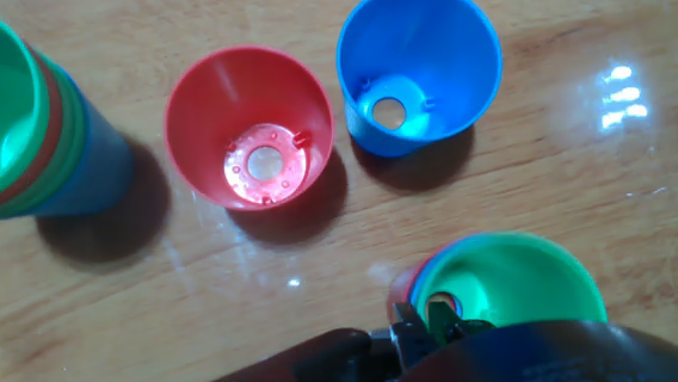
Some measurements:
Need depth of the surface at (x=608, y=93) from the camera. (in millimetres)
approx. 351mm
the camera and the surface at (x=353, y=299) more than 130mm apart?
yes
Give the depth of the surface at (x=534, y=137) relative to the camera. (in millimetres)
approx. 345mm
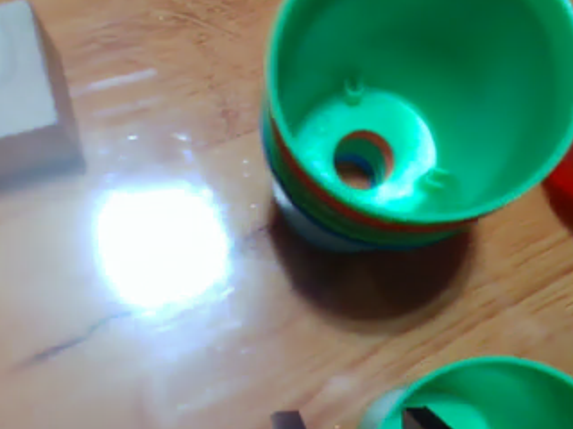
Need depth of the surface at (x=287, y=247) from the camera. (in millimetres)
approx. 330mm
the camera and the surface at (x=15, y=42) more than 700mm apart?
no
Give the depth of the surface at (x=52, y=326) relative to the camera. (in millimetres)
approx. 317mm
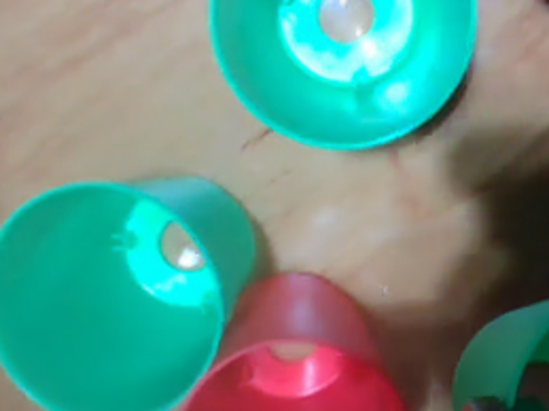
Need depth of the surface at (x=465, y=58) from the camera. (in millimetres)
approx. 269mm
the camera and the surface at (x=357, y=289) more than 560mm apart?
no
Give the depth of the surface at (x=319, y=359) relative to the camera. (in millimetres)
approx. 393mm
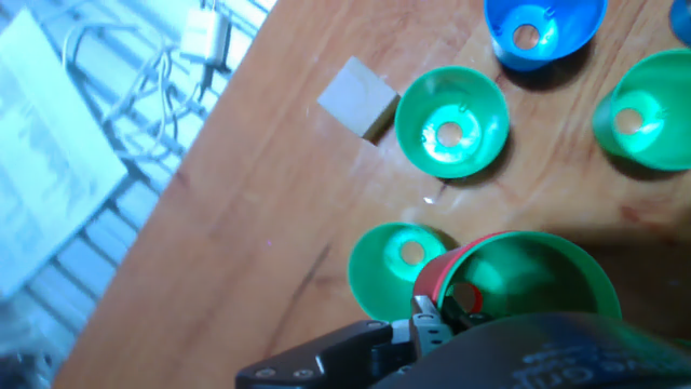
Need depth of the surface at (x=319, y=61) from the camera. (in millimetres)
approx. 449mm
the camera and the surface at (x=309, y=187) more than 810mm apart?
no
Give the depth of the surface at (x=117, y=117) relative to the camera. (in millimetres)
approx. 497mm
